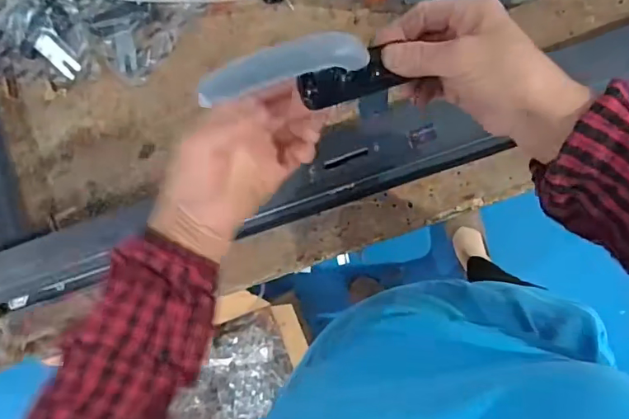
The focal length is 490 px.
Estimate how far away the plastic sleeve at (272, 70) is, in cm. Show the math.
Opposite edges: (198, 89), (366, 46)
Physical size ≈ 11.4 cm
Size in the image = √((366 - 198)² + (89 - 46)²) = 173 px
Depth = focal length × physical size / size in the image = 490 × 11.4 / 173 = 32.3 cm
